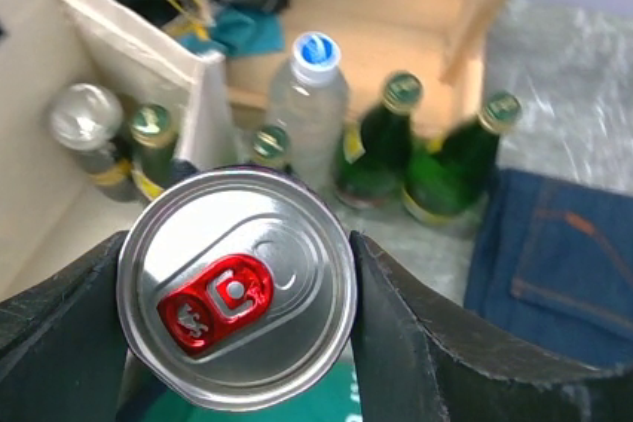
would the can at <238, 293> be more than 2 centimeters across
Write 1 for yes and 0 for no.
1
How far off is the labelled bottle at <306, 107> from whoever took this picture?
~43.3 centimeters
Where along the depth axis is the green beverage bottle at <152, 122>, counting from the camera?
~39.9 centimeters
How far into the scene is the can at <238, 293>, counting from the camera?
~12.4 centimeters
